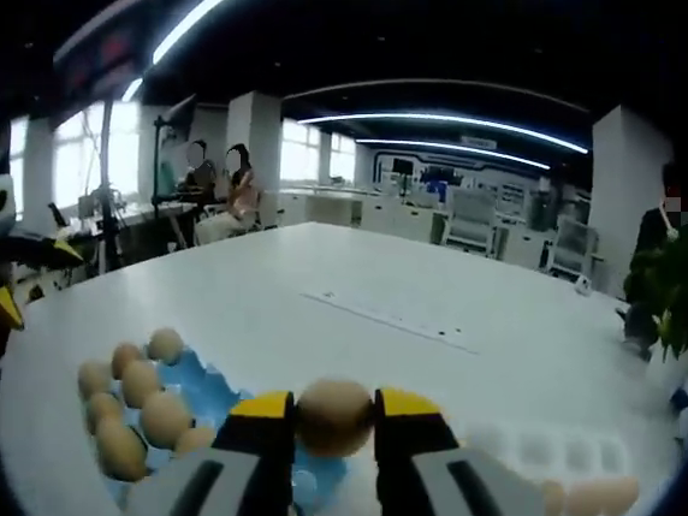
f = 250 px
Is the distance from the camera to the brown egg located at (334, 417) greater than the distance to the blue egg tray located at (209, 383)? no
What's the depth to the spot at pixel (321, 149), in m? about 6.025 metres
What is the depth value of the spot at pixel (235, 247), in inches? about 26.7 inches
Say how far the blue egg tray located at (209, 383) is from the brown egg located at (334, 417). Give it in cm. about 15.5 centimetres
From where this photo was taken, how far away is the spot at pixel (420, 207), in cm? about 242.3 centimetres
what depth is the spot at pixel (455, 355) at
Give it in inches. about 11.4 inches
